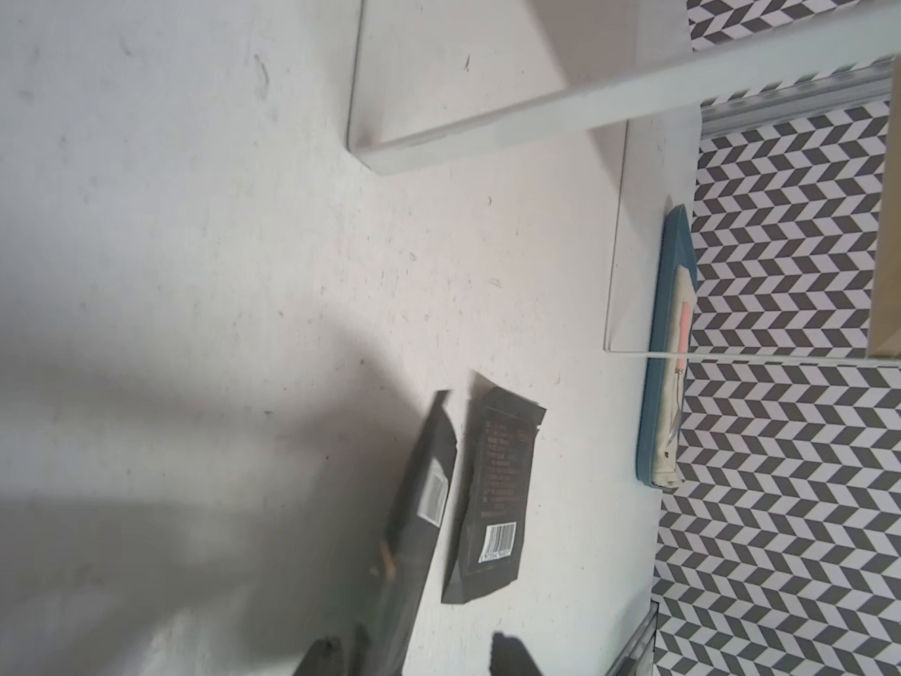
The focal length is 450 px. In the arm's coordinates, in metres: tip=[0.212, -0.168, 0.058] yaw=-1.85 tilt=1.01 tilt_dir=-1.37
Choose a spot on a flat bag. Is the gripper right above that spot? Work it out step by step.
Flat bag: at (490, 506)
Spot straight below the gripper: (264, 585)
Error right in the picture ~ 0.121 m
Error up in the picture ~ -0.010 m, after correcting for the viewing angle (in raw pixels, the point is above the landing spot)
Picture right, in the arm's axes = (cos(yaw), sin(yaw)) = (cos(-1.85), sin(-1.85)) = (-0.276, -0.961)
Picture up, in the arm's axes = (-sin(yaw), cos(yaw)) = (0.961, -0.276)
Move = error right * picture right + error up * picture up = 0.121 * (-0.276, -0.961) + (-0.010) * (0.961, -0.276) = (-0.043, -0.114) m
Goal = tip + move = (0.212, -0.168) + (-0.043, -0.114) = (0.169, -0.282) m
Distance to move = sqrt((-0.043)**2 + (-0.114)**2) = 0.122 m
Lined up (within 0.02 m)? 0.122 >= 0.02, so no
